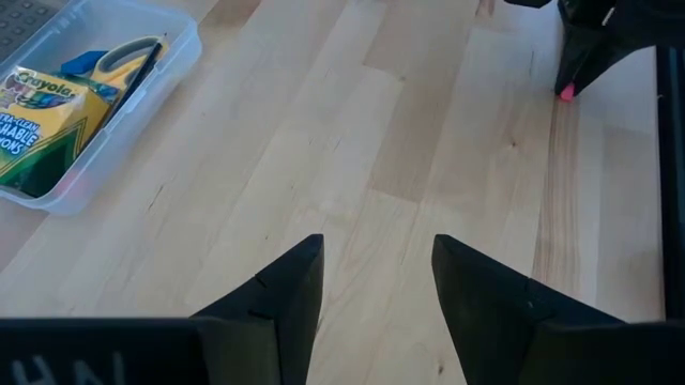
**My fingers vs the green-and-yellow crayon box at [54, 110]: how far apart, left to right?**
250 millimeters left.

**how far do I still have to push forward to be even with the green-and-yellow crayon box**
191 millimeters ahead.

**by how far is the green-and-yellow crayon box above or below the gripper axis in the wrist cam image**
Target offset 25 millimeters up.

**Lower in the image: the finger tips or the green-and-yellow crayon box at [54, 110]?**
The finger tips are lower in the image.

